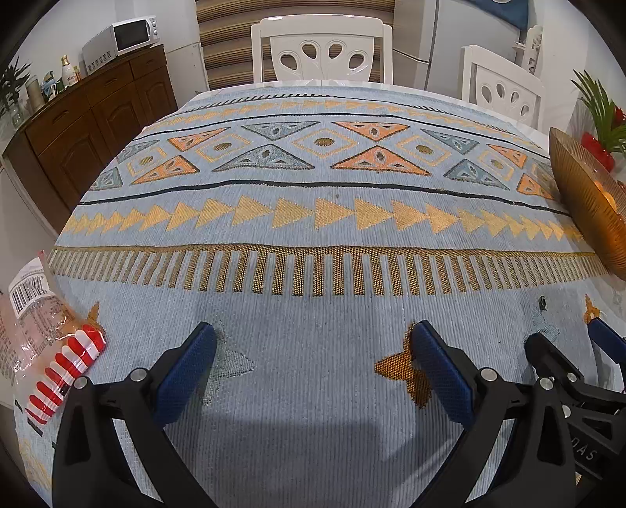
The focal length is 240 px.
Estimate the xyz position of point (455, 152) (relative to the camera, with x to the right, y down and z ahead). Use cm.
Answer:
(15.1, -11.2, 20.8)

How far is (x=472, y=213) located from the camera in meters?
0.16

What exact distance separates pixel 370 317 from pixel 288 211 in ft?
0.28

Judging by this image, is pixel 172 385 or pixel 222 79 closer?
pixel 172 385

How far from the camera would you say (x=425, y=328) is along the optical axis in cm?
9.9

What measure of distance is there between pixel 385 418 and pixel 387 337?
40 millimetres

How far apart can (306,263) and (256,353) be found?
5.5 centimetres

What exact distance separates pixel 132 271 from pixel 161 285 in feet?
0.10

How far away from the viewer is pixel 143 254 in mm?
137

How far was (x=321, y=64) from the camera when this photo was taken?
0.48 meters

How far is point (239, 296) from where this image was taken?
0.12 m

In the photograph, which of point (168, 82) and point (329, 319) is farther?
point (168, 82)

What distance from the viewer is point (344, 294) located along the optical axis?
12.3 cm

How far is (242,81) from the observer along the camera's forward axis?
1.34 meters

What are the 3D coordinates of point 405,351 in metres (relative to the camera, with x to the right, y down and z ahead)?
(0.045, 0.046, 0.105)

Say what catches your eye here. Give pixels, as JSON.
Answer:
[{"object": "crumpled plastic bag", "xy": [47, 344]}, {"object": "wooden sideboard", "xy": [90, 117]}]

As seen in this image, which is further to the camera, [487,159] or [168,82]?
[168,82]

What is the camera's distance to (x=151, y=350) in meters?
0.10
